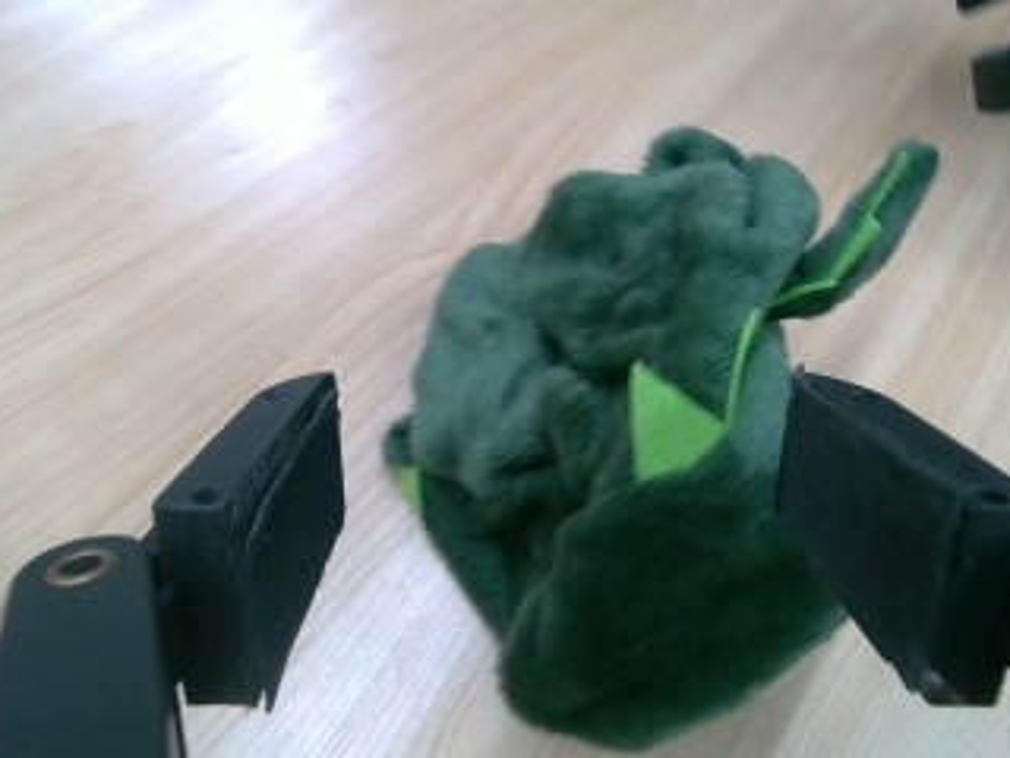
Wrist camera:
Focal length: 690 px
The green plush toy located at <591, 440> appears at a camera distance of 14 centimeters.
